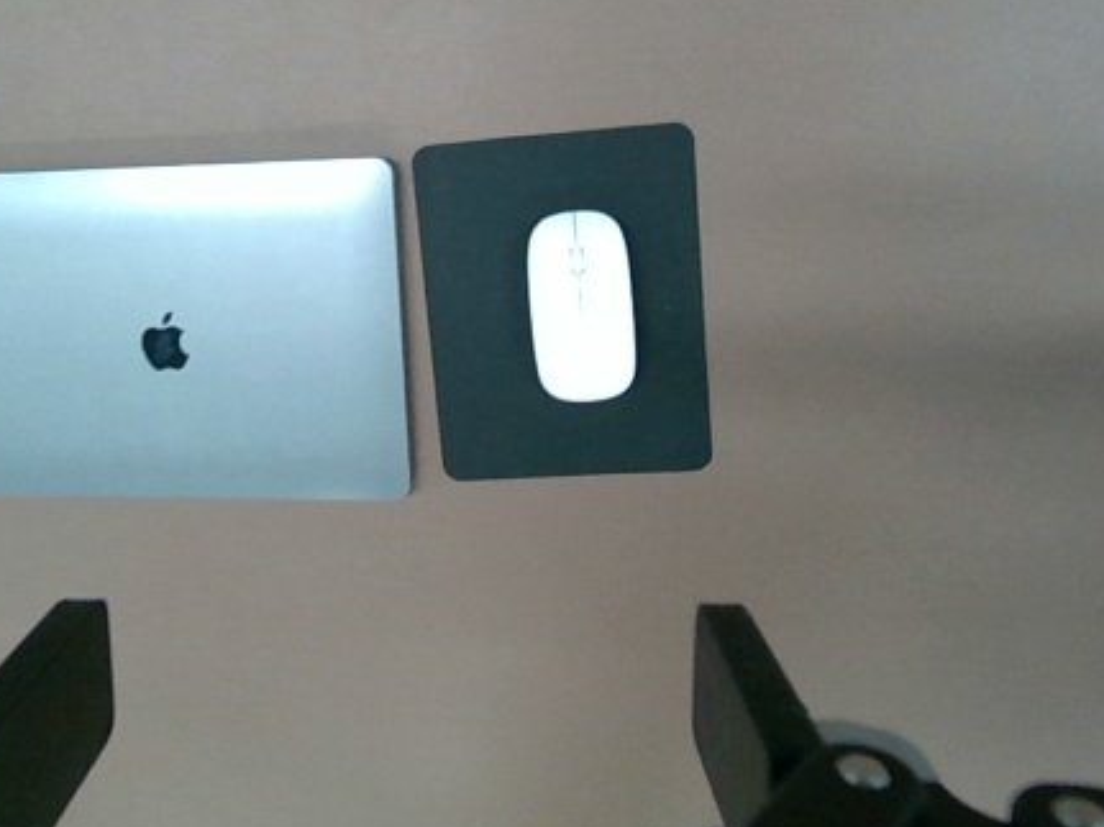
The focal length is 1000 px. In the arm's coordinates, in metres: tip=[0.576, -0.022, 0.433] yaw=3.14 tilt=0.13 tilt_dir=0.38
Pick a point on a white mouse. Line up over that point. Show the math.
White mouse: at (577, 267)
Where the gripper would land: (536, 287)
Gap right in the image ≈ 0.024 m
Gap up in the image ≈ 0.012 m
Image right, in the arm's axes = (cos(yaw), sin(yaw)) = (cos(3.14), sin(3.14)) = (-1.000, 0.002)
Image up, in the arm's axes = (-sin(yaw), cos(yaw)) = (-0.002, -1.000)
Move = gap right × image right + gap up × image up = 0.024 × (-1.000, 0.002) + 0.012 × (-0.002, -1.000) = (-0.024, -0.012) m
New position = tip + move = (0.576, -0.022) + (-0.024, -0.012) = (0.552, -0.034) m
Distance to move = √((-0.024)² + (-0.012)²) = 0.027 m
Lined up already (within 0.02 m)? 0.027 ≥ 0.02, so no
